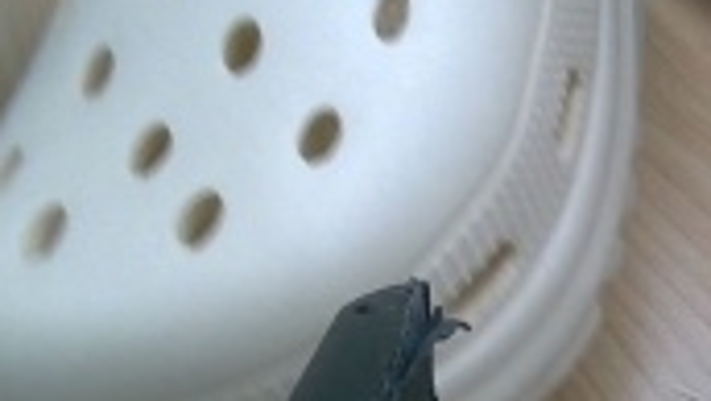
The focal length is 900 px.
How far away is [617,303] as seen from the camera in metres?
0.225

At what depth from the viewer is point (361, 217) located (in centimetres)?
16.5

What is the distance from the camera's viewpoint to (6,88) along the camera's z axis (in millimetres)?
345

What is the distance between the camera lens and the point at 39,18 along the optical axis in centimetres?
37.0

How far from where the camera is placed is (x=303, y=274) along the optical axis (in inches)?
6.51

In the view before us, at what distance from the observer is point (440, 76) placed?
17.0 centimetres

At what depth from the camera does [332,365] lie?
0.087 m

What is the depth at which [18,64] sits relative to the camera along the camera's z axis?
13.89 inches

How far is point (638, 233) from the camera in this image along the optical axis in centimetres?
23.8
